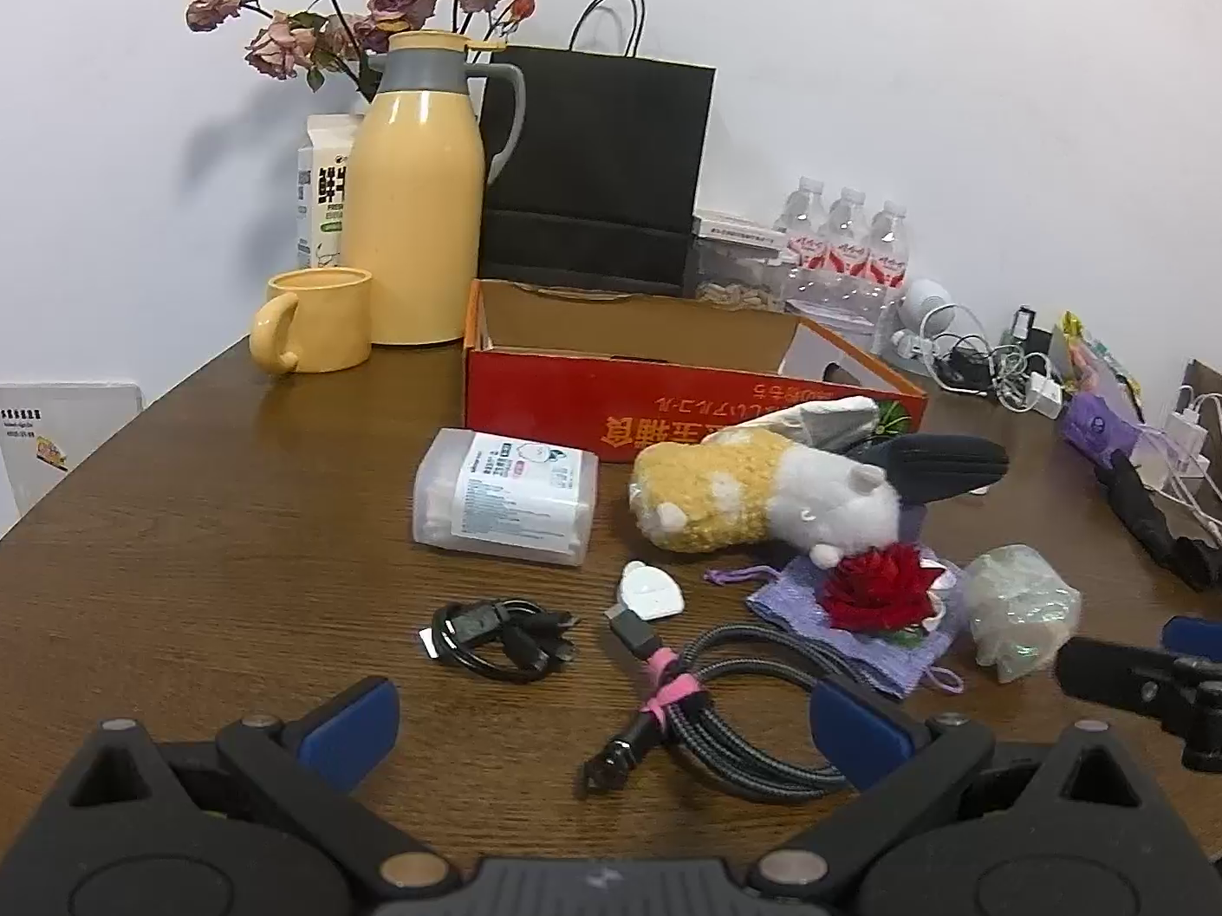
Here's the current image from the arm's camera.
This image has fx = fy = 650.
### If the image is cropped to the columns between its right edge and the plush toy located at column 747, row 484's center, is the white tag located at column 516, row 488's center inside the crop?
no

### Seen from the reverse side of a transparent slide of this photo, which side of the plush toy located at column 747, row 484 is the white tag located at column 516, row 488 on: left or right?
right

